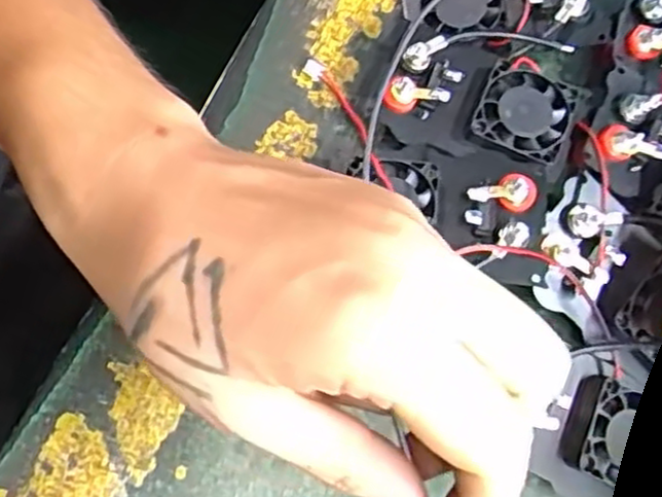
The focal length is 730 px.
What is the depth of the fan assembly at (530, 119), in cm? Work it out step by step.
Edges: (479, 96), (569, 135)
Actual size ≈ 4.4 cm
Size in pixels = √((569 - 479)² + (135 - 96)²) = 98 px
Distance from the camera = focal length × actual size / size in pixels = 730 × 4.4 / 98 = 32.8 cm
